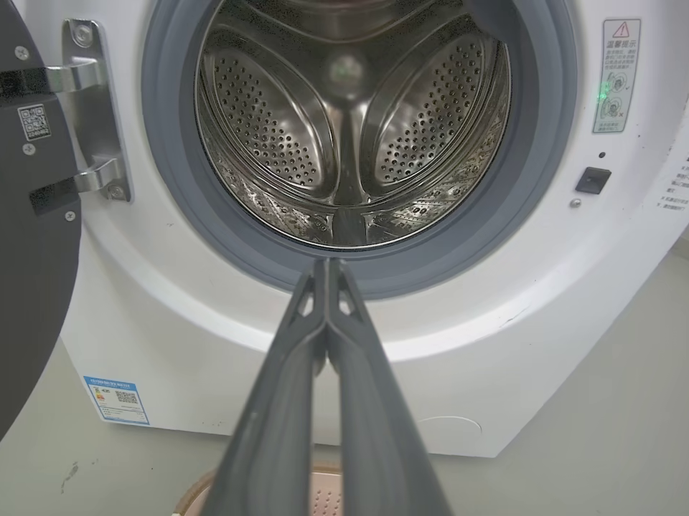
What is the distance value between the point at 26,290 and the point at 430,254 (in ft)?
1.124

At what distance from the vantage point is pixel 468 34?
569mm

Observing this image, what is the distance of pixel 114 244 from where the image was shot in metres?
0.330

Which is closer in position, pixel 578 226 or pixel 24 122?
pixel 24 122

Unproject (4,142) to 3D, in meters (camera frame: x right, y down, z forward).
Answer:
(-0.208, -0.070, 0.200)

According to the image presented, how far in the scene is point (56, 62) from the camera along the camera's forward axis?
9.41 inches

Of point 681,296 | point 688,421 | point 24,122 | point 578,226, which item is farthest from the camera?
point 681,296

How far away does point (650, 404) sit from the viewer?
0.708 m

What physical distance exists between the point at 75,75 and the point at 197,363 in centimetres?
31.8

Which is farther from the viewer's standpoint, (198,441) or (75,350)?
(198,441)

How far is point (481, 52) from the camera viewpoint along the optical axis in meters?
0.587

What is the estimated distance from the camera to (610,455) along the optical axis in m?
0.612

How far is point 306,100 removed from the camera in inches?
24.39

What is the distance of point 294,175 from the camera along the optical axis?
0.711m

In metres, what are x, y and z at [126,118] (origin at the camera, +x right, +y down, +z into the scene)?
(-0.175, -0.112, 0.273)

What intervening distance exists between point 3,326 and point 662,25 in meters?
0.501

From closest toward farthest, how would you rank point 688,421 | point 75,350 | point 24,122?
point 24,122, point 75,350, point 688,421

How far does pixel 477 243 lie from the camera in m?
0.338

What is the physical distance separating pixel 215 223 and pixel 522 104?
0.295 meters

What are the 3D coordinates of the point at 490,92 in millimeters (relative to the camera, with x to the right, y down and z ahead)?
(256, -290, 614)

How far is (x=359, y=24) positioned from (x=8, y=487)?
0.853 metres

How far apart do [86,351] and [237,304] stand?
0.202m

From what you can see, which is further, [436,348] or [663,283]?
[663,283]
